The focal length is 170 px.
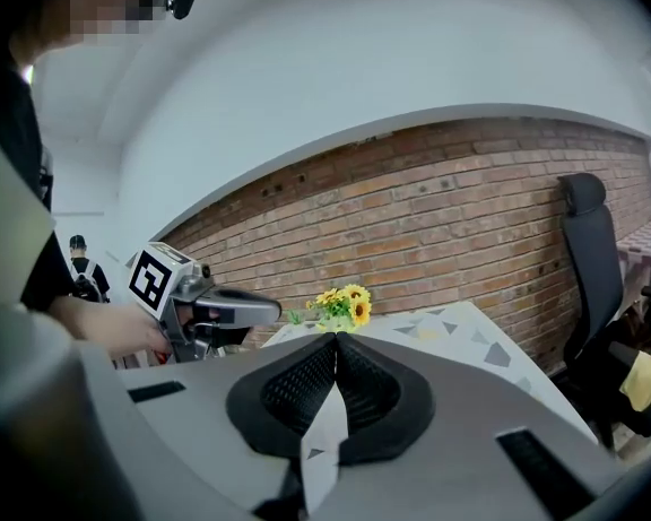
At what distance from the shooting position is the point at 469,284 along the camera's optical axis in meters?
0.51

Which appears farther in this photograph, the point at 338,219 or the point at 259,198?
the point at 259,198

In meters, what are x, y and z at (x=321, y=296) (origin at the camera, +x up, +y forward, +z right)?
(-0.131, 0.612, -0.015)

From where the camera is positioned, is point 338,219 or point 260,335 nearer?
point 338,219

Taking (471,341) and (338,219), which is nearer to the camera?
(471,341)

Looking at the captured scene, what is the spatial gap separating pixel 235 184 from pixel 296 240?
14.11 inches

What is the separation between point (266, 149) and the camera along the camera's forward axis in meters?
0.54

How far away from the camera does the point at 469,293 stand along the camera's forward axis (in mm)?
511

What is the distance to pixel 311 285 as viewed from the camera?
71.4 centimetres

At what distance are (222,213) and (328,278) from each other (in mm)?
668

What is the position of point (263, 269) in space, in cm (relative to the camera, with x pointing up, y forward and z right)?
(-4.3, 78.4, -28.9)

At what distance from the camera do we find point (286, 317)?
30.87 inches

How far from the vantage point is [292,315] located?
65.8 cm

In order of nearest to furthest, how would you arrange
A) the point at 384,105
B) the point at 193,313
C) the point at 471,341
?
the point at 193,313 → the point at 471,341 → the point at 384,105

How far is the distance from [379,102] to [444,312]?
0.73m

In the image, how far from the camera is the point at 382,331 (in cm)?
52.9

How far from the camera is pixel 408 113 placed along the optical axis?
14.87 inches

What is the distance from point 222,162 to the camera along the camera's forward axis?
2.001 ft

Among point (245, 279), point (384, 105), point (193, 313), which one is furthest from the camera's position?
point (245, 279)

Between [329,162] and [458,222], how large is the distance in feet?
1.75

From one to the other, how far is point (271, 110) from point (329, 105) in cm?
23.4

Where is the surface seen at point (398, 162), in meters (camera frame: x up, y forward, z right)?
(0.355, 0.527, 0.259)

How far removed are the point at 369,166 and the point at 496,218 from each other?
0.52 m
